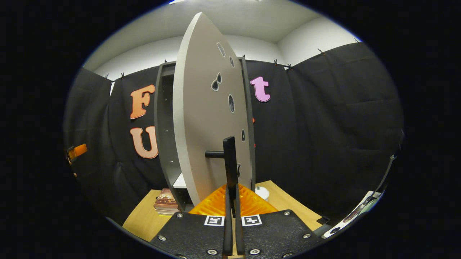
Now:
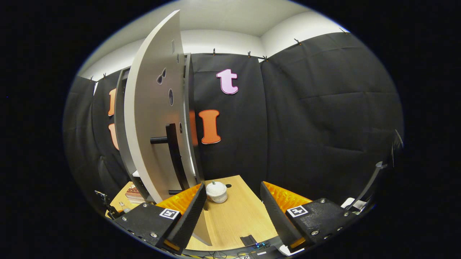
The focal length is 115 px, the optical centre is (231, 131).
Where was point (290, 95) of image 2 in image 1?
[318, 102]
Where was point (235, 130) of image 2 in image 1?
[270, 137]
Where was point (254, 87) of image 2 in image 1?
[284, 95]
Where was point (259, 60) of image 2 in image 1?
[285, 68]
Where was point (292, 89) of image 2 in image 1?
[319, 97]
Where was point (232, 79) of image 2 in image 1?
[265, 87]
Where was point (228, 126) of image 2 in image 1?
[263, 133]
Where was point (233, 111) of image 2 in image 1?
[267, 118]
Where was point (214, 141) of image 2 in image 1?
hidden
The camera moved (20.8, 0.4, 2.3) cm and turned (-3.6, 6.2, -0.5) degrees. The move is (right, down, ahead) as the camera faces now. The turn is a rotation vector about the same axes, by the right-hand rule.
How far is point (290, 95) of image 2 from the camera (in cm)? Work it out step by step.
In image 1: (318, 102)
Lens distortion: too large to triangulate
Estimated depth: about 83.2 cm
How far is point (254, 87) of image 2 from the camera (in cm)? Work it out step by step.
In image 1: (284, 95)
Lens distortion: too large to triangulate
Estimated depth: about 103.6 cm
